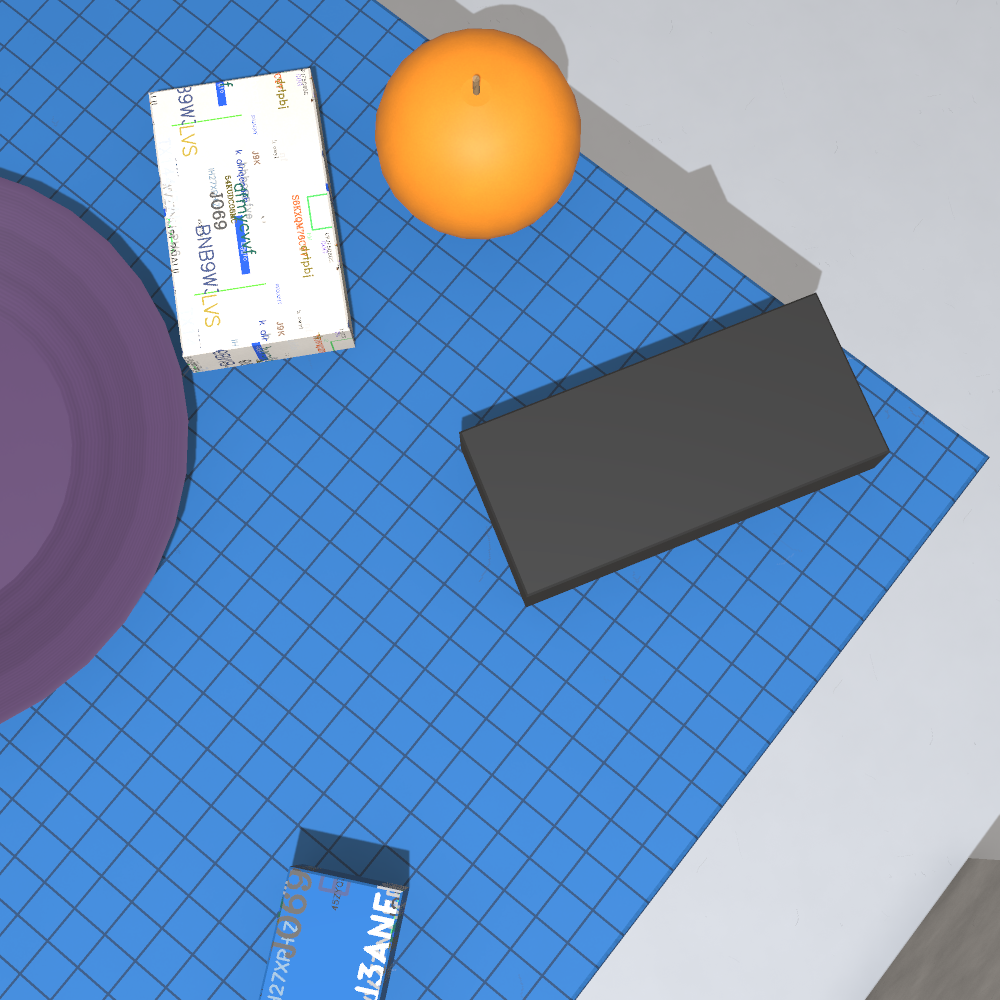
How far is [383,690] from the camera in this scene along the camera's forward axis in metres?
0.59

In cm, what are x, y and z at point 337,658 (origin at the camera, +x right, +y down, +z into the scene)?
(-6.1, 5.9, 59.2)

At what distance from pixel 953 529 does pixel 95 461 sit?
3.386ft

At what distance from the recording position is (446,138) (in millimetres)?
561

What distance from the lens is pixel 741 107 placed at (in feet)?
5.07

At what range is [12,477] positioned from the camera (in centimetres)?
60.2

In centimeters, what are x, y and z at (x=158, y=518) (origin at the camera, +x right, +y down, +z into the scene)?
(-12.5, 0.7, 58.1)

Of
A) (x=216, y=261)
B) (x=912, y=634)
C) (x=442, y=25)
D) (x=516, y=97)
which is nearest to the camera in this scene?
(x=516, y=97)

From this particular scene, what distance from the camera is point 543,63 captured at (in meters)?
0.57

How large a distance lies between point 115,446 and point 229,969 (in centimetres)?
19.6

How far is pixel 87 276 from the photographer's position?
1.981 ft

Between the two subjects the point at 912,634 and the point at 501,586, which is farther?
the point at 912,634

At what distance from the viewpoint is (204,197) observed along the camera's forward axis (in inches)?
23.79

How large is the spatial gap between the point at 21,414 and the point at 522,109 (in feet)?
0.73

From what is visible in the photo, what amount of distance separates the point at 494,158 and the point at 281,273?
9.5 centimetres

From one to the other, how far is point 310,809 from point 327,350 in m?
0.17

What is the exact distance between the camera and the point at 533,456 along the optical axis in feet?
1.90

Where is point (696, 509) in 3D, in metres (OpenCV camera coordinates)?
(0.071, 0.003, 0.573)

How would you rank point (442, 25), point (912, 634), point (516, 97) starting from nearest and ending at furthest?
point (516, 97) < point (912, 634) < point (442, 25)

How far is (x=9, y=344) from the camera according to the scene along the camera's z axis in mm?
613

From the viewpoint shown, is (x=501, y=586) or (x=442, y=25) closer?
(x=501, y=586)

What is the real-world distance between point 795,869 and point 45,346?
0.98m

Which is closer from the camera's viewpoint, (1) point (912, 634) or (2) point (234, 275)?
(2) point (234, 275)
